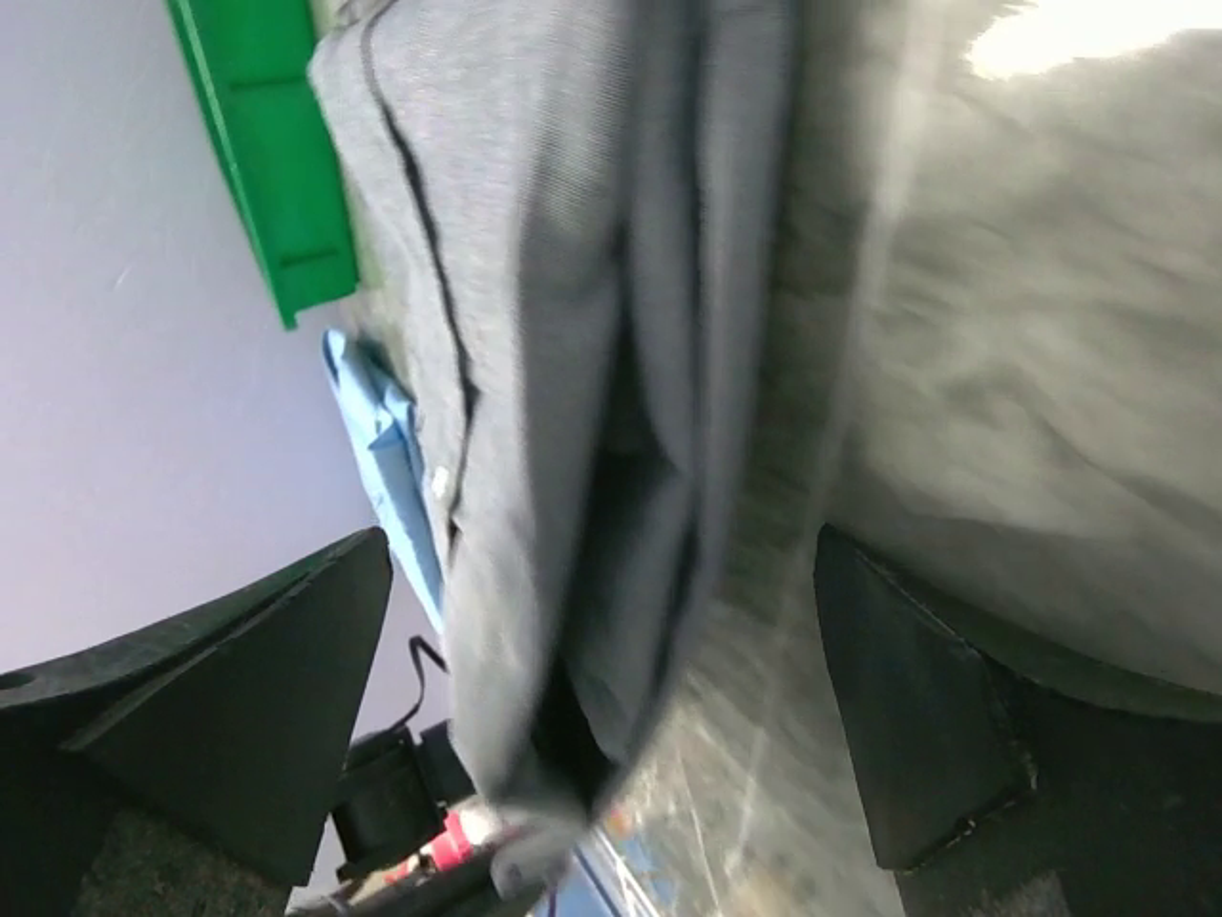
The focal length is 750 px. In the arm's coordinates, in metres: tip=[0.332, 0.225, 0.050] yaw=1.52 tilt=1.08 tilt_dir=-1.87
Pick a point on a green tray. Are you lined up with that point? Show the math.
Green tray: at (249, 48)
Where the gripper would land, going straight down: (599, 548)
Offset right in the picture ≈ -0.405 m
Offset up in the picture ≈ 0.036 m
Picture right, in the arm's axes = (cos(yaw), sin(yaw)) = (cos(1.52), sin(1.52)) = (0.051, 0.999)
Picture up, in the arm's axes = (-sin(yaw), cos(yaw)) = (-0.999, 0.051)
Move = offset right × picture right + offset up × picture up = -0.405 × (0.051, 0.999) + 0.036 × (-0.999, 0.051) = (-0.057, -0.403) m
Goal = tip + move = (0.332, 0.225) + (-0.057, -0.403) = (0.275, -0.178) m
Length of the move = √((-0.057)² + (-0.403)²) = 0.407 m
Lined up (within 0.02 m)? 0.407 ≥ 0.02, so no
